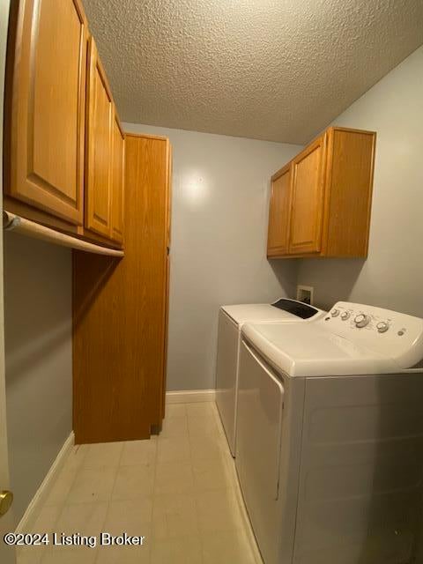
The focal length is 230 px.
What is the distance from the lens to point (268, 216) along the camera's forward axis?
7.18 feet

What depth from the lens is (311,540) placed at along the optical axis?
33.7 inches

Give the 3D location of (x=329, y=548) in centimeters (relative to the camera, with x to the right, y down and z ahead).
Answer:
(45, 103, 88)

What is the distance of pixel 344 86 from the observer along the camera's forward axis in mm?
1440

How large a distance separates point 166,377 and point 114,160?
1781mm

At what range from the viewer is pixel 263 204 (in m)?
2.17

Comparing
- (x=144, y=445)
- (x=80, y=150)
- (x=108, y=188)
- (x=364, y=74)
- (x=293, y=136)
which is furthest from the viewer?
(x=293, y=136)

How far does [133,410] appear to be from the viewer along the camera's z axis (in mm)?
1643

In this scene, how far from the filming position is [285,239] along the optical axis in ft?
6.02

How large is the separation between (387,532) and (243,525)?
618mm

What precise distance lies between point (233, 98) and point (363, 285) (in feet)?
5.03

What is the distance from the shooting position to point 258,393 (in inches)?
41.3

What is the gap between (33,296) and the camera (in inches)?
45.0

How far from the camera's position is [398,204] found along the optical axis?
1.23 m

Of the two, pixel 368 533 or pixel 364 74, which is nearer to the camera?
pixel 368 533

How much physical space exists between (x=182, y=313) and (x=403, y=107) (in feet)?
6.54

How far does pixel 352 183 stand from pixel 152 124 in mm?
1637

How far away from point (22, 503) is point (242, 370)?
120 centimetres

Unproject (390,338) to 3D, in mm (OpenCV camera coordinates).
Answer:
(784, 249, 998)

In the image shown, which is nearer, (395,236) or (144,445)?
(395,236)

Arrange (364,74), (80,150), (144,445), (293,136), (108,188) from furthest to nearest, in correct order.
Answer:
1. (293,136)
2. (144,445)
3. (364,74)
4. (108,188)
5. (80,150)

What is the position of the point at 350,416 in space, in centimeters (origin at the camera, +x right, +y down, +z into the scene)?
(51, 49, 84)

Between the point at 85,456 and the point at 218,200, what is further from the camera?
the point at 218,200
